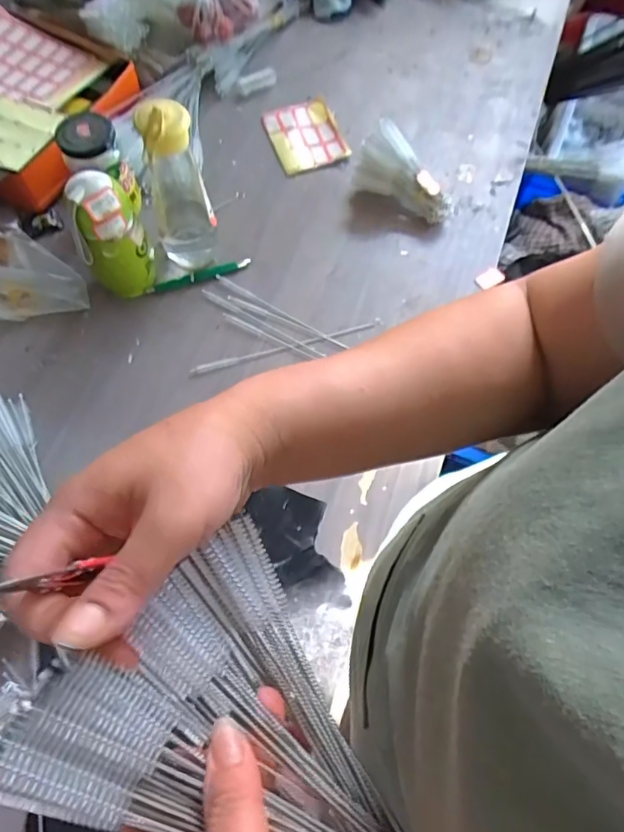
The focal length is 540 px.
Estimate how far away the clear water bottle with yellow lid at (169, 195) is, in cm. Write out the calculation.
Edges: (160, 98), (195, 270)
True size ≈ 19.4 cm
Size in pixels = √((195 - 160)² + (270 - 98)²) = 176 px
Depth = focal length · true size / size in pixels = 540 · 19.4 / 176 = 59.5 cm
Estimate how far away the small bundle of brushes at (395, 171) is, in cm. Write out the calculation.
Edges: (374, 129), (442, 223)
True size ≈ 15.2 cm
Size in pixels = √((442 - 374)² + (223 - 129)²) = 116 px
Depth = focal length · true size / size in pixels = 540 · 15.2 / 116 = 70.8 cm
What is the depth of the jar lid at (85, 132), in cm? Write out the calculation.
Edges: (55, 134), (115, 134)
True size ≈ 6.9 cm
Size in pixels = 115 - 55 = 60 px
Depth = focal length · true size / size in pixels = 540 · 6.9 / 60 = 62.1 cm
